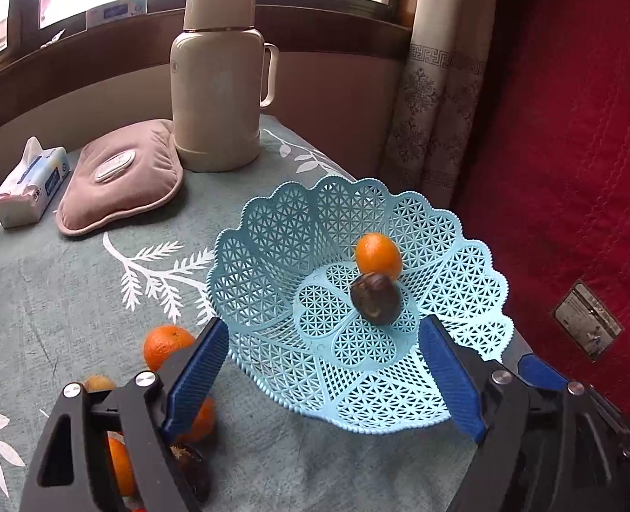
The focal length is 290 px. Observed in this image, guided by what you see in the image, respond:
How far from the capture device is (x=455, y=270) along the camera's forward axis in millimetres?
233

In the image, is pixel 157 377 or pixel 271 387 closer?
pixel 157 377

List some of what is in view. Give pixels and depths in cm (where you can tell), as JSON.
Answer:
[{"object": "kiwi", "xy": [99, 384]}, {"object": "cream thermos", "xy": [218, 74], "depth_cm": 26.9}, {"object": "pink hot-water pouch", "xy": [122, 178]}, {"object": "tissue pack", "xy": [31, 186]}, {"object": "red bedcover", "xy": [581, 144]}, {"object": "dark fruit", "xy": [193, 470], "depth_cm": 11.6}]

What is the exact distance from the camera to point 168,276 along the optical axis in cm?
22.6

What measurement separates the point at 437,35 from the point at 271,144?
60.9 centimetres

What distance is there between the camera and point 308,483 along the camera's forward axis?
13.5 cm

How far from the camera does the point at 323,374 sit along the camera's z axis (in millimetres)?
184

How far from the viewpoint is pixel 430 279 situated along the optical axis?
24.5 cm

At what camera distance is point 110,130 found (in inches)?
16.96

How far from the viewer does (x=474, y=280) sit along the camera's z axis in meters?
0.21

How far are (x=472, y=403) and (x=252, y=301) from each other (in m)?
0.16

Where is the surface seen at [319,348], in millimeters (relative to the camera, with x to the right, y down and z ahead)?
(3, 68, 202)

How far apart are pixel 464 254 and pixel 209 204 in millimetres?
261

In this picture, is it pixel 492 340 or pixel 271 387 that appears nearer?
pixel 271 387

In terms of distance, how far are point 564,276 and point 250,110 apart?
0.98m

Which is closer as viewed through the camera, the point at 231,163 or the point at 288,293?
the point at 288,293

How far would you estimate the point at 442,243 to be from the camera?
0.25 metres

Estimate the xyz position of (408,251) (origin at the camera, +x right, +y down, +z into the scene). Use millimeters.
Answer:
(89, -4, 261)
